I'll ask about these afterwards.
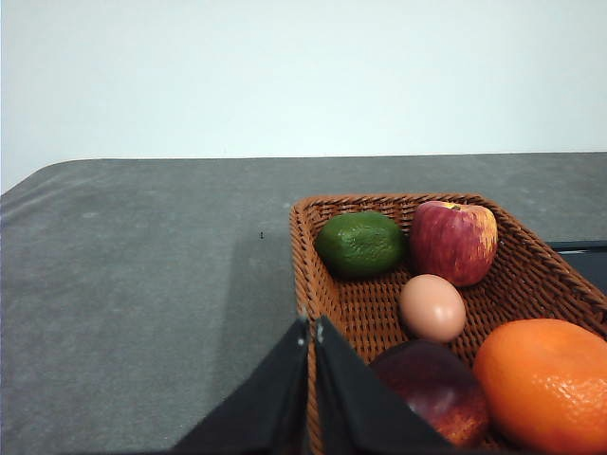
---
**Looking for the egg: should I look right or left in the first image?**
right

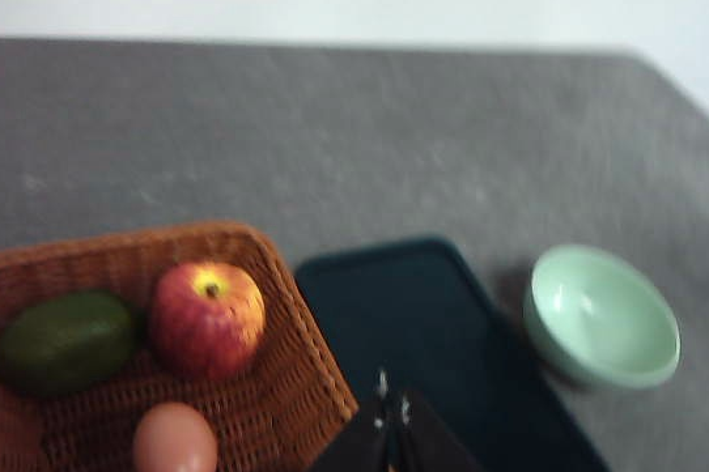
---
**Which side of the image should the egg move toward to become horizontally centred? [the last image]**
right

